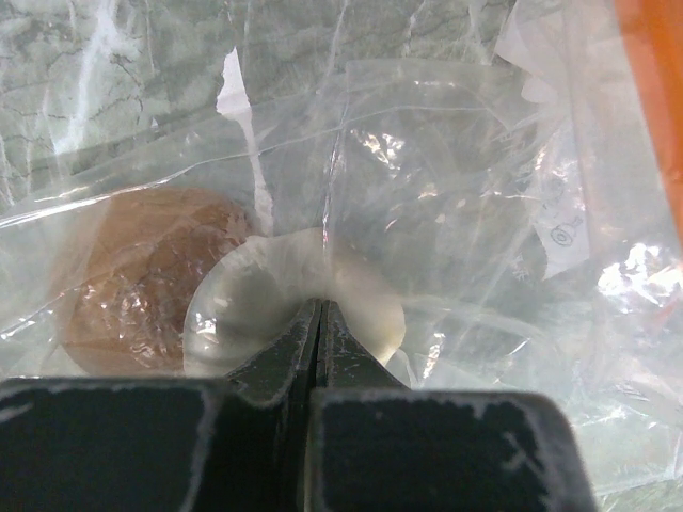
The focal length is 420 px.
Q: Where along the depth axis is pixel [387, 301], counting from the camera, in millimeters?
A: 161 millimeters
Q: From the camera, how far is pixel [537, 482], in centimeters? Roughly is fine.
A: 3 centimeters
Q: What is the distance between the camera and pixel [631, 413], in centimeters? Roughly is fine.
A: 26 centimeters
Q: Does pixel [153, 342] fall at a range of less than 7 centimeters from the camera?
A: no
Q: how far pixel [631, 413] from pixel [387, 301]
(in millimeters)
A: 206 millimeters
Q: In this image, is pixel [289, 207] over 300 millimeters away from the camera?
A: no
